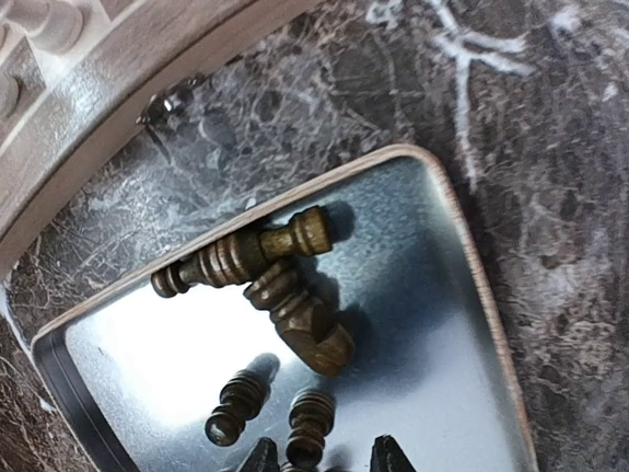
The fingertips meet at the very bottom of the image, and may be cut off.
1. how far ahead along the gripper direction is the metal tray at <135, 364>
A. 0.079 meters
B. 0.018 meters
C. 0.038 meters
C
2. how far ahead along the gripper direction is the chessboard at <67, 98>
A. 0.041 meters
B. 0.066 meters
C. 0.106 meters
A
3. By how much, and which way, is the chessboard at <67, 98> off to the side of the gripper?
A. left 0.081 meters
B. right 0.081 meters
A
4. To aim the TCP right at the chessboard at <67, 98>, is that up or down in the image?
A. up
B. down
A
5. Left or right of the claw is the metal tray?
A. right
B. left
B
